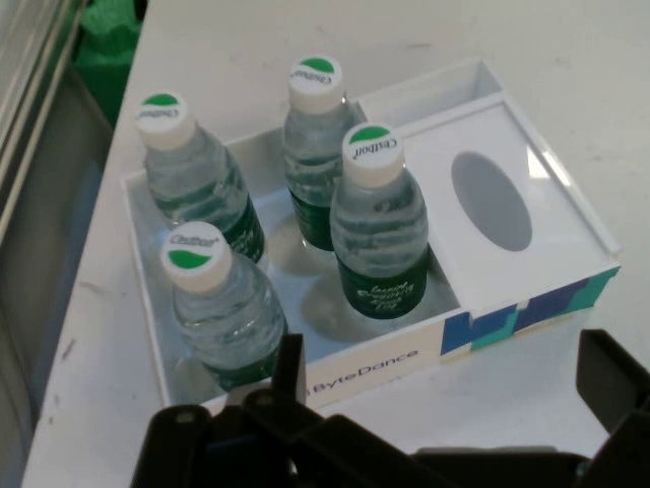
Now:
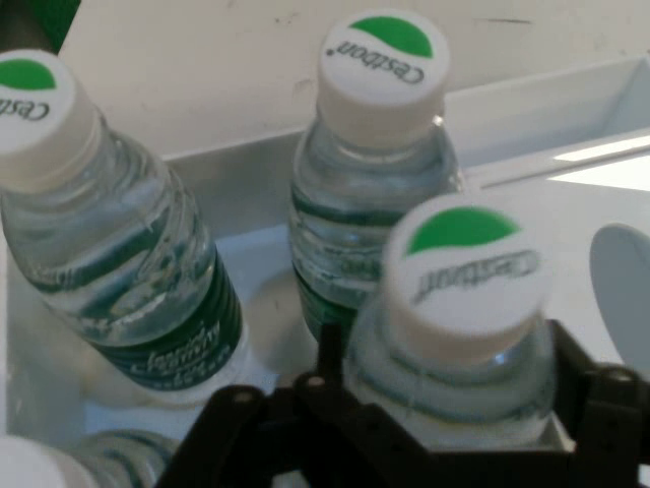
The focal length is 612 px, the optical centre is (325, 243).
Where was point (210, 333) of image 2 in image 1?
[249, 236]
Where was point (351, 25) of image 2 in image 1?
[299, 63]
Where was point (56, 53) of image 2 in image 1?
[98, 106]
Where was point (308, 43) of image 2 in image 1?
[286, 75]
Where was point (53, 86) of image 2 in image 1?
[177, 103]
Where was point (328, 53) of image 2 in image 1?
[291, 76]
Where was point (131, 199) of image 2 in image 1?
[208, 155]
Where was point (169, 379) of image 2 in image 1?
hidden
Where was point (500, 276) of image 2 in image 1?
[365, 152]
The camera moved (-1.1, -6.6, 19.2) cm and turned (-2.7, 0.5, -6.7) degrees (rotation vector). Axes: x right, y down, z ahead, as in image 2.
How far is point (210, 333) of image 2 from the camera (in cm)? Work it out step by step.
Match in image 1: (249, 236)
Lens distortion: small
Corrected for the turn = (249, 236) rotated by (2.7, -0.5, 6.7) degrees = (246, 198)
Shift in y = 198 - 333 = -135 px
Pixels from centre = 198 - 243 = -45 px
Depth = (focal length * move down - pixels from centre * move ahead) / shift = (612 * (-6.6) - (-45) * 19.2) / (-135) = (-4039.2 - (-864)) / (-135) = -3175.2 / (-135) = 23.5 cm
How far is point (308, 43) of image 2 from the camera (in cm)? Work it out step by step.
Match in image 1: (286, 75)
Lens distortion: small
Corrected for the turn = (286, 75) rotated by (2.7, -0.5, 6.7) degrees = (302, 40)
Shift in x = 302 - 308 = -6 px, too small to triangulate
Depth ~ 41.1 cm
